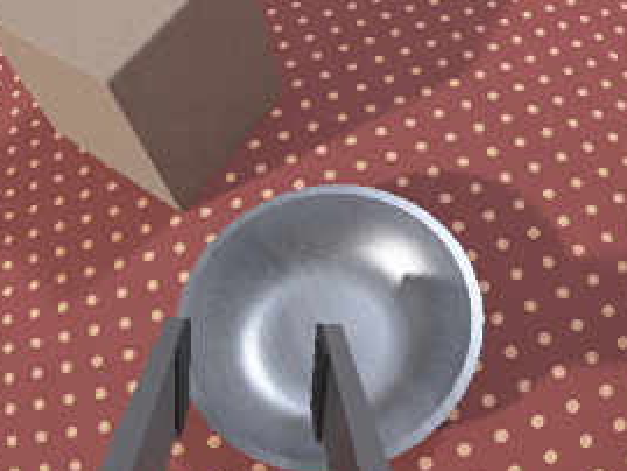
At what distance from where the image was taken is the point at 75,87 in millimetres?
176

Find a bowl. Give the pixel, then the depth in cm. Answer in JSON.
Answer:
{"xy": [329, 278], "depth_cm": 19.6}

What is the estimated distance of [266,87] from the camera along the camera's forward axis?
22.6 centimetres

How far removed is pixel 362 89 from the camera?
234 millimetres

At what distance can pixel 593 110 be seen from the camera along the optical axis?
0.706ft

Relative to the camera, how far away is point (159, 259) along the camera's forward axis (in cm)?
21.1

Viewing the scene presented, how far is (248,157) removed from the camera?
0.743 feet

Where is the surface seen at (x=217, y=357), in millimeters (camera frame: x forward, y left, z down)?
(180, 27, 37)

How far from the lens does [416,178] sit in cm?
21.3

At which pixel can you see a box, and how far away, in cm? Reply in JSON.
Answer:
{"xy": [141, 50], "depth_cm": 16.0}

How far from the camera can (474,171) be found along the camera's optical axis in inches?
8.32

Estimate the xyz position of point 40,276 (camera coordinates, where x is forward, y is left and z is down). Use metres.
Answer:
(0.213, 0.099, 0.018)
